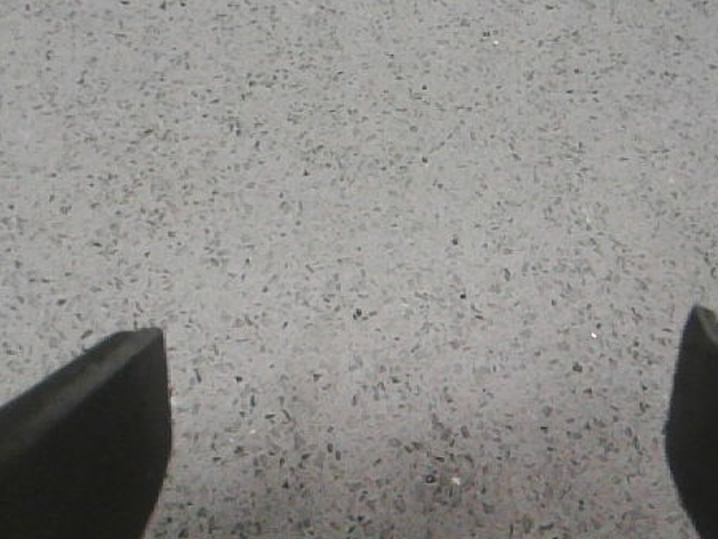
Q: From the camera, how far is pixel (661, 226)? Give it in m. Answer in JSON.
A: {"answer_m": 0.263}
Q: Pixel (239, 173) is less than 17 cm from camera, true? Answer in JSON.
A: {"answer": false}
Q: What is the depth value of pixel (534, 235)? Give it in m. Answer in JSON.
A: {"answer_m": 0.260}
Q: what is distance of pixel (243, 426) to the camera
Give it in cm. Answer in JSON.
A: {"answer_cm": 22.8}
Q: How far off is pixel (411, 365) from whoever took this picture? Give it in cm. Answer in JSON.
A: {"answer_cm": 23.8}
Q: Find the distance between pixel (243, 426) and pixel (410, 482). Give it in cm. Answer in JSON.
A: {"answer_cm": 4.9}
